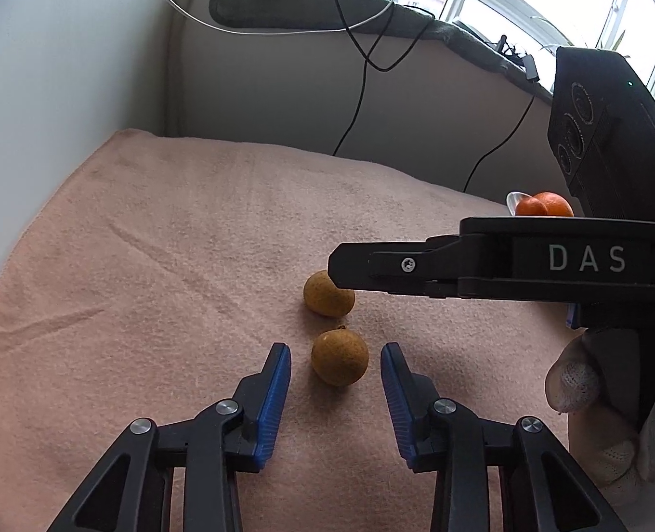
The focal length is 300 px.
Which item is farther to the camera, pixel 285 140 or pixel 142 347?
pixel 285 140

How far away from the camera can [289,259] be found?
176mm

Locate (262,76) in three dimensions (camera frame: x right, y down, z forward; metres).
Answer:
(-0.086, -0.249, 0.325)

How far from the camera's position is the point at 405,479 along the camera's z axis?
0.103 meters

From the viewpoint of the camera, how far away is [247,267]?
0.163 m

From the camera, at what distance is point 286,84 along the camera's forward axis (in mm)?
336

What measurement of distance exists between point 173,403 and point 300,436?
0.056m

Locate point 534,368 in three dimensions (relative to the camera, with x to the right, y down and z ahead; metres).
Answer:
(0.149, 0.073, 0.166)

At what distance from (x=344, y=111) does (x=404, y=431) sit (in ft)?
1.293

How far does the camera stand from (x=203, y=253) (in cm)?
16.2

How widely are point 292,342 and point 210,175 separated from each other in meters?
0.151

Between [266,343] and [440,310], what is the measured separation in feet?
0.367

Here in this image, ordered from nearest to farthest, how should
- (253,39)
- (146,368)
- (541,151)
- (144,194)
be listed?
1. (146,368)
2. (144,194)
3. (253,39)
4. (541,151)

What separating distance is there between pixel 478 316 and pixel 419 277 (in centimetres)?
12.3

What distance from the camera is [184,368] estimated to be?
115mm

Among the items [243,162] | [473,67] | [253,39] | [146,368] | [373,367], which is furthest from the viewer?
[473,67]

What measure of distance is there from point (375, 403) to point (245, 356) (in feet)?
0.213

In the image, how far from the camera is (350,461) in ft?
0.346

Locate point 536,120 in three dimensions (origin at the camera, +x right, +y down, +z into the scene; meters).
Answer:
(0.365, -0.262, 0.380)

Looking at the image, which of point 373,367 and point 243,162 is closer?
point 373,367

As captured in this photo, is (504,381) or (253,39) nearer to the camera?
(504,381)

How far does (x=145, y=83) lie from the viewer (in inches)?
9.98

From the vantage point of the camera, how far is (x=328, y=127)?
384mm
